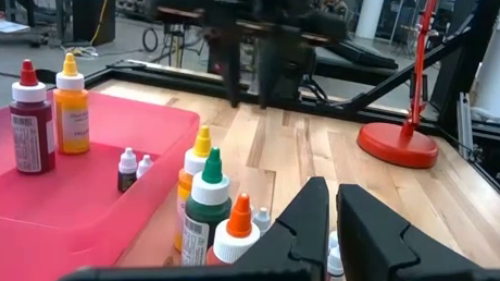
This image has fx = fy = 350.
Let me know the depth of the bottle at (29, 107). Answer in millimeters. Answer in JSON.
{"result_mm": 365}
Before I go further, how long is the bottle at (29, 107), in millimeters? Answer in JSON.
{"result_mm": 124}
